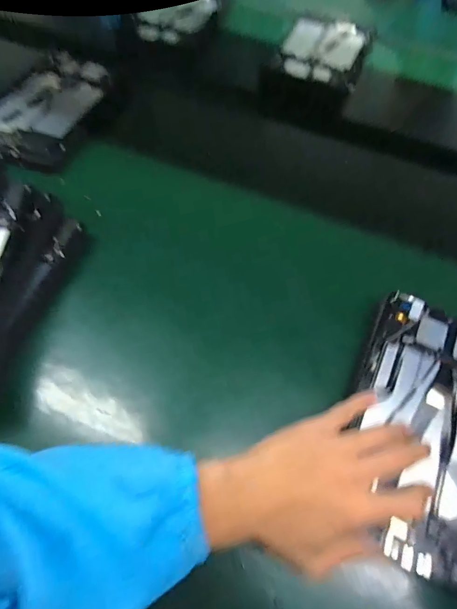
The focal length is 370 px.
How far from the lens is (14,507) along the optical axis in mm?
230

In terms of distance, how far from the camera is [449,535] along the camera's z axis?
0.299 meters

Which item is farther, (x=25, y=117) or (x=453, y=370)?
(x=25, y=117)

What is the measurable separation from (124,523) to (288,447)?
128 mm

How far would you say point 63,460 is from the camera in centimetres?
25.9

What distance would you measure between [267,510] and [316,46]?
0.753m

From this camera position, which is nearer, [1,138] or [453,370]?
[453,370]

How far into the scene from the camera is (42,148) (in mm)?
525

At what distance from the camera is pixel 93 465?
259mm

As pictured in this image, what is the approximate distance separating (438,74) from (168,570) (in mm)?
1198

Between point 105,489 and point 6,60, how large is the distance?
2.922 ft

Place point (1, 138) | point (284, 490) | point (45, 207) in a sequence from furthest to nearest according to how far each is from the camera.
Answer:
point (1, 138)
point (45, 207)
point (284, 490)

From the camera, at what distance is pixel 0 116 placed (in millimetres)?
550

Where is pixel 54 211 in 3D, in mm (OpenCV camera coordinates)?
(-203, -108, 433)

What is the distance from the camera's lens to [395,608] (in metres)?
0.295

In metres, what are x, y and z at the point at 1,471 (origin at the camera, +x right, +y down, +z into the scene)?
(-0.150, 0.110, 0.245)

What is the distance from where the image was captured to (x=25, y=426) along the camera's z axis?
0.395m

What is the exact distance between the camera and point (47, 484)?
244mm

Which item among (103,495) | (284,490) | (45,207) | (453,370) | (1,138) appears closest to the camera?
(103,495)

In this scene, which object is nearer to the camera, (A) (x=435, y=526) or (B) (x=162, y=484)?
(B) (x=162, y=484)

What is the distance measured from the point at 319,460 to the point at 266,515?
56 mm

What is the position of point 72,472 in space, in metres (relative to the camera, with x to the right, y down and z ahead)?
(-0.107, 0.115, 0.253)

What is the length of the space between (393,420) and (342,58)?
0.628m
